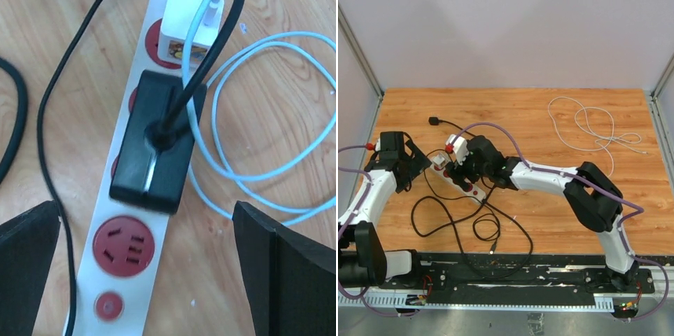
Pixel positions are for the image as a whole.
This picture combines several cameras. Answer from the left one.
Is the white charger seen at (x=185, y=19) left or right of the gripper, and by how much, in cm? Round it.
right 2 cm

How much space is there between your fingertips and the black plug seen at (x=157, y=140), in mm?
31 mm

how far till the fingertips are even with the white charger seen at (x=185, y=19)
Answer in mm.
102 mm

